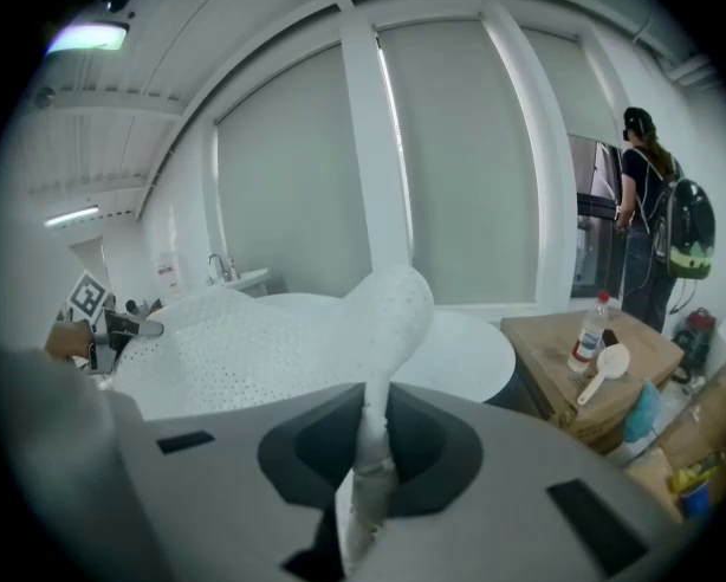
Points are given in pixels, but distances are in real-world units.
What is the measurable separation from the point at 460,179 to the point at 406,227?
1.467 feet

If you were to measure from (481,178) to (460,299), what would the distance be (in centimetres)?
74.8

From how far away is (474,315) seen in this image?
960mm

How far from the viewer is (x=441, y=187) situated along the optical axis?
900mm

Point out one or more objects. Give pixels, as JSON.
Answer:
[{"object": "backpack", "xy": [658, 218]}, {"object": "mat", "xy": [375, 437]}]

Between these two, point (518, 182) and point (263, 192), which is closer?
point (518, 182)

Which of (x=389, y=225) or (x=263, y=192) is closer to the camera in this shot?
(x=389, y=225)

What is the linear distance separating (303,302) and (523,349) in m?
1.149

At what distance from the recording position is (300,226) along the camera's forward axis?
1254mm

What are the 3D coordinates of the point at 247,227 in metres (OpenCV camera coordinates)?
(-1.054, -0.579, 1.449)

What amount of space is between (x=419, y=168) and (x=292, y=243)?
102.0 centimetres

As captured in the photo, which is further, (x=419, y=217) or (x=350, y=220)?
(x=350, y=220)

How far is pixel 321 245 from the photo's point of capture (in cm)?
124.2

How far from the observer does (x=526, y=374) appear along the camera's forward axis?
0.400 meters

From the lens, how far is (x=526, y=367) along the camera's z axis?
41.1cm

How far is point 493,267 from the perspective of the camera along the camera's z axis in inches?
36.48

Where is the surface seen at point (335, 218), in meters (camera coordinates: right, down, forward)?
(-0.187, -0.484, 1.146)

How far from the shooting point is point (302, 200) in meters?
1.191
